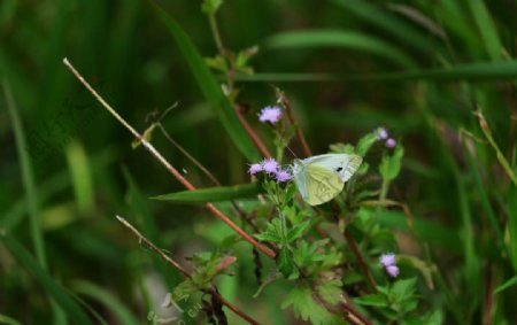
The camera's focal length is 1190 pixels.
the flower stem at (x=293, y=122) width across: 2 mm.
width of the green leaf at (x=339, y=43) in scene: 11 mm.
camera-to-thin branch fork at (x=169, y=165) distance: 487 mm.
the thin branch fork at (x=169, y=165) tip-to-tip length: 119 mm.
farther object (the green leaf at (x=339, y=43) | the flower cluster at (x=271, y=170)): The green leaf.
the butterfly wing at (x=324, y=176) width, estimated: 18 mm.
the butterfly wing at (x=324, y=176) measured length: 28 mm.
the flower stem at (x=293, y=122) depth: 511 mm.
